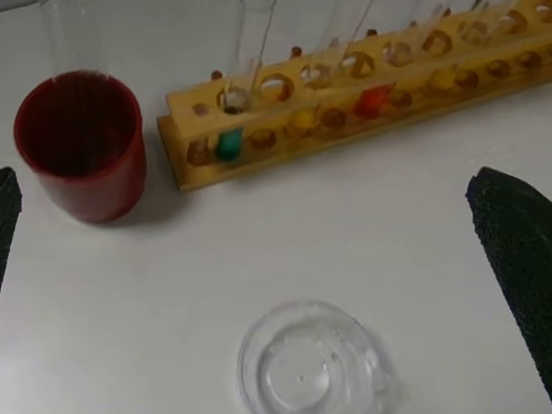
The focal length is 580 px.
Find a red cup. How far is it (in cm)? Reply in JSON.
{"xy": [78, 115], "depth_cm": 41.1}
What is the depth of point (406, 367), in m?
0.403
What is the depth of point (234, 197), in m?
0.454
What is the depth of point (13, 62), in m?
0.503
